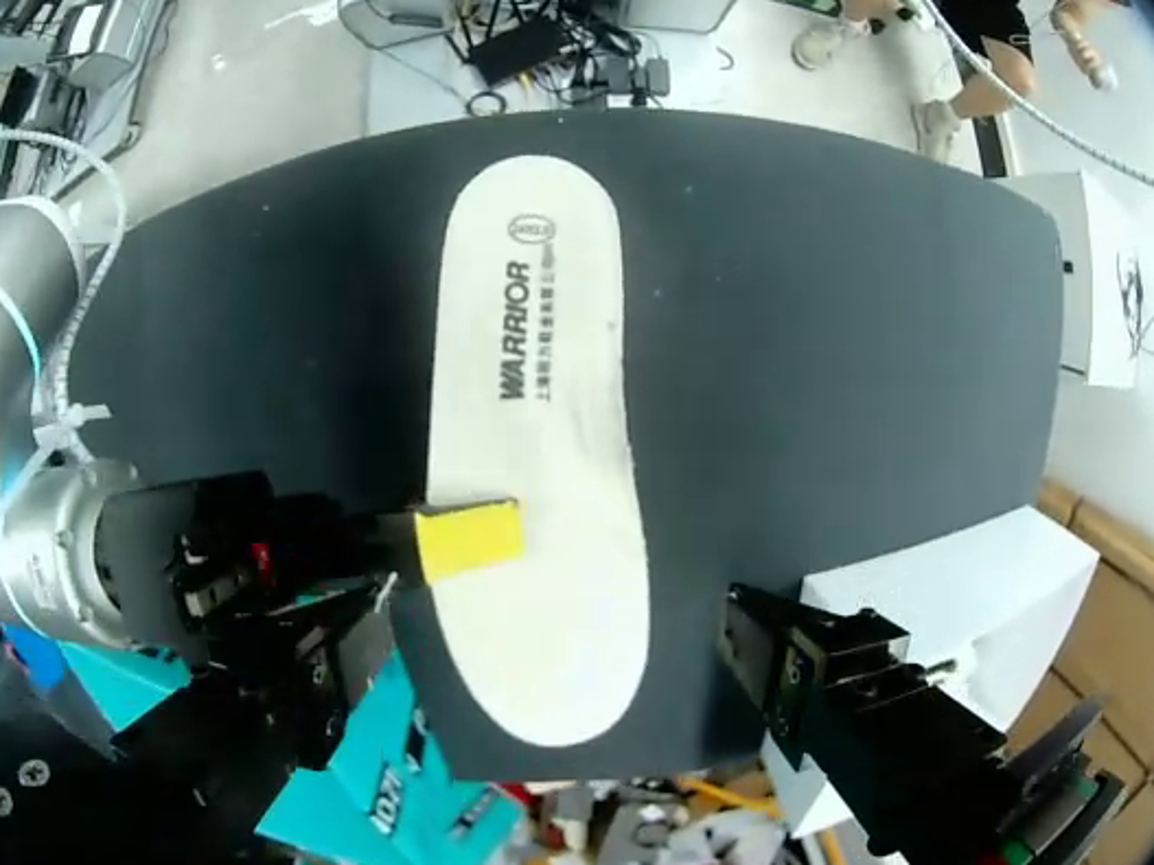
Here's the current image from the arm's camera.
Query: Does the insole at (552, 487) surpass 0.1 meters in width?
Result: no
Query: What is the direct line distance between the round stamp at (535, 228) and the insole at (552, 487) in meters? Digits only.
Result: 0.095
